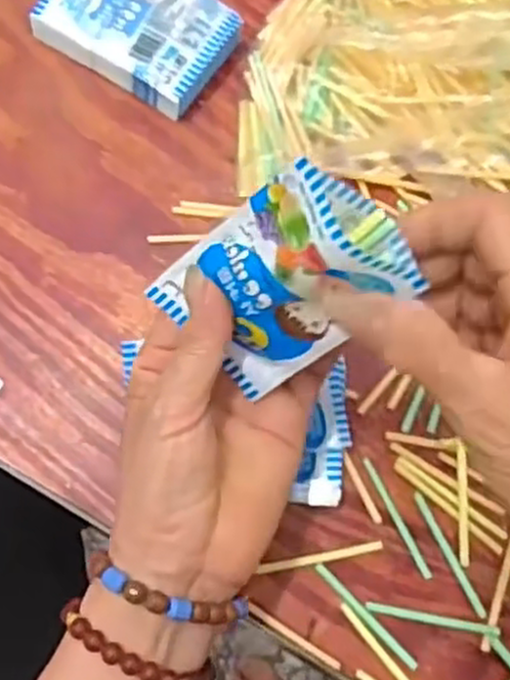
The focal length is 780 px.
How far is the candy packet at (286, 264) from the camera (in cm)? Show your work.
Endpoints: (223, 367), (394, 219)
Actual span ≈ 8.4 cm
Span in pixels = sqrt((394 - 223)^2 + (367 - 219)^2) = 226 px
Depth = focal length * actual span / span in pixels = 780 * 8.4 / 226 = 29.0 cm
